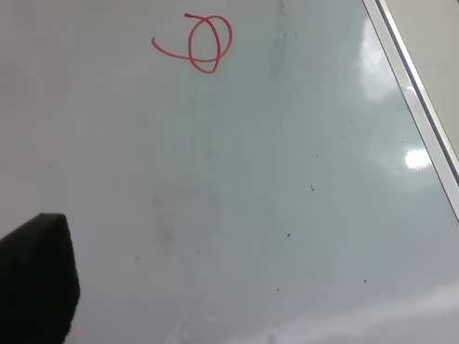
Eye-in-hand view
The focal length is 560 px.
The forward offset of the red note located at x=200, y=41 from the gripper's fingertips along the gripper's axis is 37 cm.
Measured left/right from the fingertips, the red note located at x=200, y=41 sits 8 cm to the left.
